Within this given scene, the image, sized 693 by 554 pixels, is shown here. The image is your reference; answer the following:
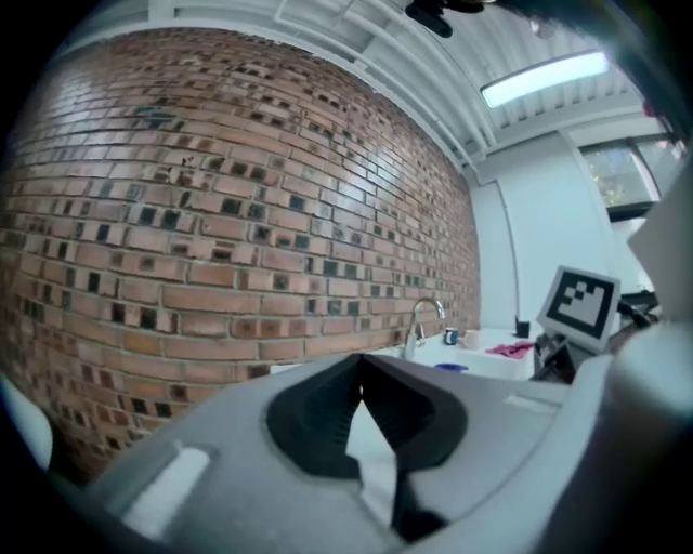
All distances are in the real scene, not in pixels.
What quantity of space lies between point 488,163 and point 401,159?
154.4 cm

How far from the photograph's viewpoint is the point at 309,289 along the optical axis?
0.450 metres

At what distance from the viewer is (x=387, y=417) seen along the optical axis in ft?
0.247

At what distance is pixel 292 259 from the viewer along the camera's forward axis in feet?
1.408

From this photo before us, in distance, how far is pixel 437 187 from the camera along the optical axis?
1002 millimetres

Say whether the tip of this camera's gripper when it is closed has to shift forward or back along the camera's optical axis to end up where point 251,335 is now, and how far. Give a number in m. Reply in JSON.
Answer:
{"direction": "forward", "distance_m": 0.243}

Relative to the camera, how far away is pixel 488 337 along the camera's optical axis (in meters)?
1.002

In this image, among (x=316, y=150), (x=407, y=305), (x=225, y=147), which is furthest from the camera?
(x=407, y=305)

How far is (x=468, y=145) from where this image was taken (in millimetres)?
1403

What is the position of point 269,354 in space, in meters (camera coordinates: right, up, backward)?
(-0.215, -0.206, -0.371)

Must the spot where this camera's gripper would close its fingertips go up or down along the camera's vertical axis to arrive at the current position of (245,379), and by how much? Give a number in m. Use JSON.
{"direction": "down", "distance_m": 0.211}

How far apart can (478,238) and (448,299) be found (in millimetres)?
1086

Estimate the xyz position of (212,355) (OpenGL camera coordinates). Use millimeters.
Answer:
(-329, -190, -292)

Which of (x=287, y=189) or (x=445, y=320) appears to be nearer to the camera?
(x=287, y=189)

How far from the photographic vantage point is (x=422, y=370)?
0.252 ft

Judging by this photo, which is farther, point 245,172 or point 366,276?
point 366,276

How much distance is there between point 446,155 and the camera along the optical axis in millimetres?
1269

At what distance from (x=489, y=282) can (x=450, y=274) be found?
2.754 feet

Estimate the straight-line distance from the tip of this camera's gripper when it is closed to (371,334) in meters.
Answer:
0.492

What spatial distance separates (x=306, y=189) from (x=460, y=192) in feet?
5.186

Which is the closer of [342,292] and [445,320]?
[342,292]

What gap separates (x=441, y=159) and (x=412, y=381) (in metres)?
1.689

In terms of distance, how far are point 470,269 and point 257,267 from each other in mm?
1550

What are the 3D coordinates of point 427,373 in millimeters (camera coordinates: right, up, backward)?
(39, -51, -72)

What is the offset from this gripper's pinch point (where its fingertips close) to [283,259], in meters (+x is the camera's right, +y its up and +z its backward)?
(-0.192, 0.096, -0.304)

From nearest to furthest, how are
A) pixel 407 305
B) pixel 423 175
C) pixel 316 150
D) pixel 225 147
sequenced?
pixel 225 147
pixel 316 150
pixel 407 305
pixel 423 175

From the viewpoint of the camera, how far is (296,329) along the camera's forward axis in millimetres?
420
